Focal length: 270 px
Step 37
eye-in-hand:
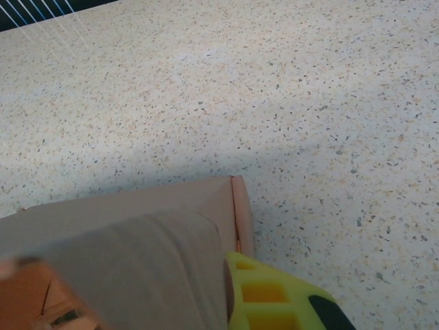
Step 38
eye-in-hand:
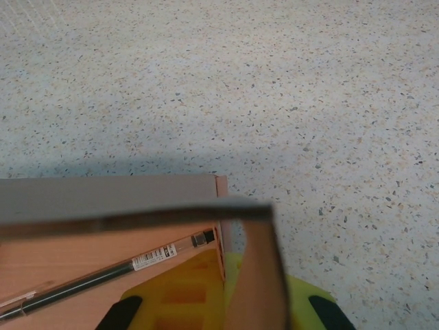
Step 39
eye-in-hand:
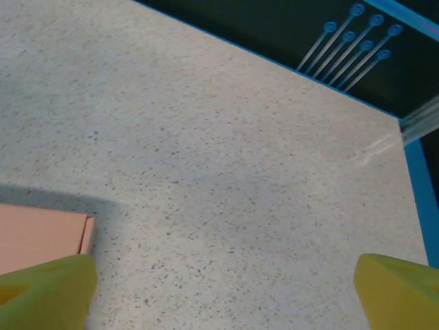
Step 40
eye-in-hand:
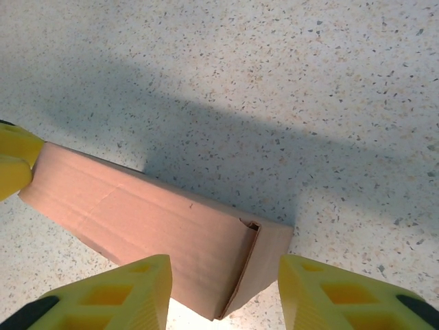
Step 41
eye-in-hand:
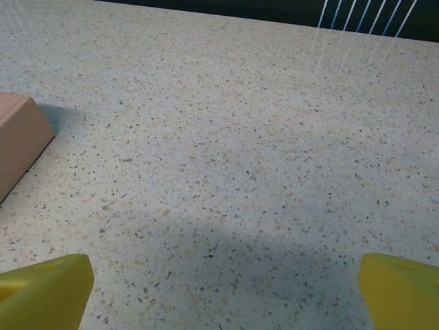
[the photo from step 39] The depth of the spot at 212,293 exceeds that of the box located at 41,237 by 65 mm.
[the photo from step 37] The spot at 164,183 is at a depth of 215 mm.
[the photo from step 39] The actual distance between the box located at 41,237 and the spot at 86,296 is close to 160 mm.
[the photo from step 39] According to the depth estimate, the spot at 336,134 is 458 mm from the camera.
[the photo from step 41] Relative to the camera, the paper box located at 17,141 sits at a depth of 191 mm.
